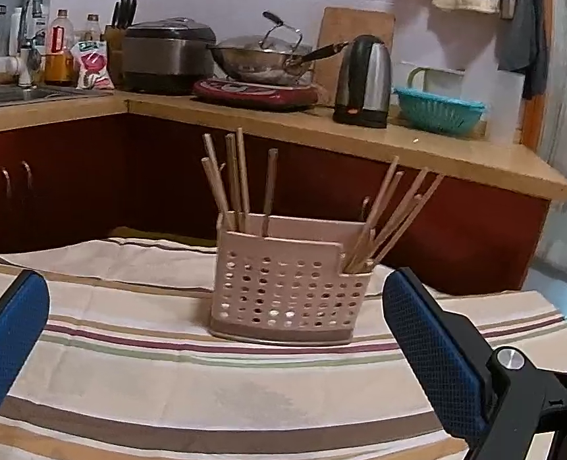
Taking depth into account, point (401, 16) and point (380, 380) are 119.5 centimeters apart.
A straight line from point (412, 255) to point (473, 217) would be 16.1 centimeters long.
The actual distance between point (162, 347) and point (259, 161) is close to 58.2 centimeters.
